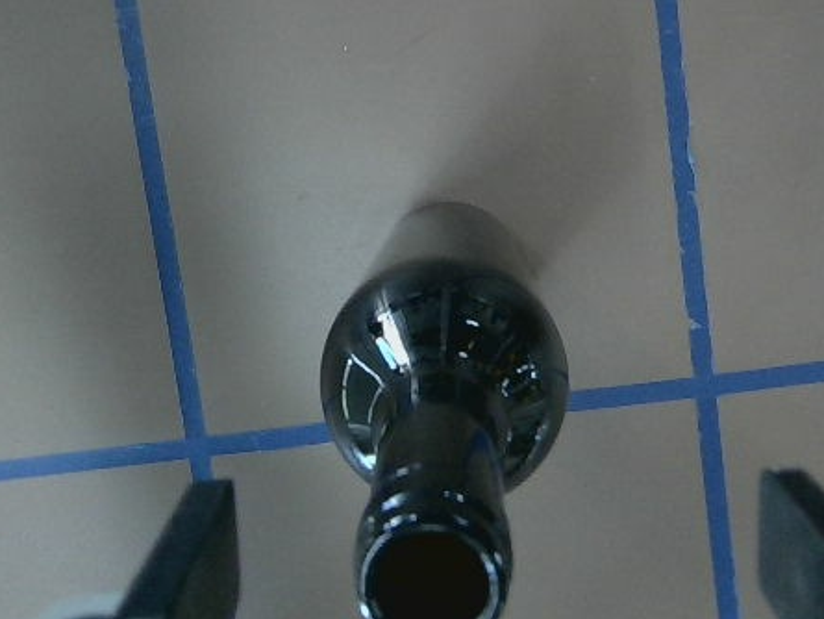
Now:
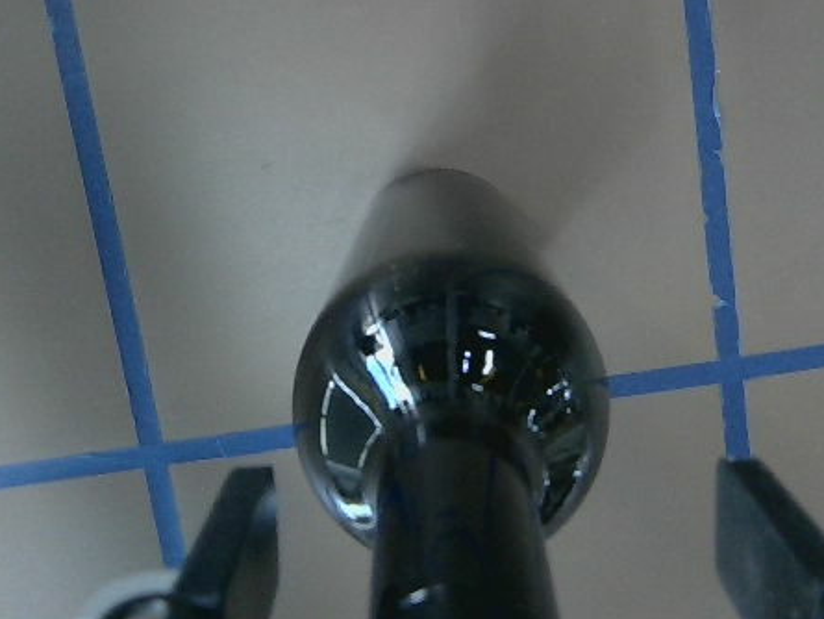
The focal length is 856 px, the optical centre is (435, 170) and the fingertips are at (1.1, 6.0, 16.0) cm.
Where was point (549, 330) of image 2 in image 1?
[523, 325]
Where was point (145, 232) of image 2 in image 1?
[198, 252]
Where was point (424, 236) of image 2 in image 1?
[429, 248]
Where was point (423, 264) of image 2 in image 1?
[425, 266]
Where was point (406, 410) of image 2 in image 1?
[404, 370]
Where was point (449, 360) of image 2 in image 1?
[439, 338]
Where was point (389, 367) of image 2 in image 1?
[393, 343]
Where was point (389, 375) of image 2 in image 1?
[393, 347]
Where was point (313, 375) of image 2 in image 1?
[336, 357]
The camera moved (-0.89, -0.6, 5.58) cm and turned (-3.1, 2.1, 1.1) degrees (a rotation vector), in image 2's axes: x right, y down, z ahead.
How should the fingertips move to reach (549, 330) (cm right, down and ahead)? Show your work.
Same point in image 1: (523, 325)
Lens distortion: small
Without the rotation = (523, 325) rotated by (3.1, -2.1, -1.1) degrees = (493, 276)
Parallax in x = 493 - 549 = -56 px
Pixels from centre = 493 - 435 = 58 px
Depth = (focal length * move right - pixels from centre * move ahead) / parallax = (856 * (-0.89) - 58 * 5.58) / (-56) = (-761.84 - 323.64) / (-56) = -1085.48 / (-56) = 19.4 cm
Right of the camera = (x - centre x) * depth / focal length = (549 - 435) * 19.4 / 856 = 2.6 cm
Down from the camera = (y - centre y) * depth / focal length = (330 - 170) * 19.4 / 856 = 3.6 cm
From the fingertips = (right, down, depth) - fingertips = (2.6, 3.6, 19.4) - (1.1, 6.0, 16.0) = (1.5, -2.4, 3.4) cm
Between the fingers? no
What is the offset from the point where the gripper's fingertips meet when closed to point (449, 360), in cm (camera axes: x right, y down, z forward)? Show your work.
Same point in image 1: (439, 338)
Lens distortion: small
Without the rotation = (439, 338) rotated by (3.1, -2.1, -1.1) degrees = (410, 291)
Parallax in y = 291 - 360 = -69 px
Pixels from centre = 291 - 170 = 121 px
Depth = (focal length * move down - pixels from centre * move ahead) / parallax = (856 * (-0.6) - 121 * 5.58) / (-69) = (-513.6 - 675.18) / (-69) = -1188.78 / (-69) = 17.2 cm
Right of the camera = (x - centre x) * depth / focal length = (449 - 435) * 17.2 / 856 = 0.3 cm
Down from the camera = (y - centre y) * depth / focal length = (360 - 170) * 17.2 / 856 = 3.8 cm
From the fingertips = (right, down, depth) - fingertips = (0.3, 3.8, 17.2) - (1.1, 6.0, 16.0) = (-0.8, -2.2, 1.2) cm
Between the fingers? no
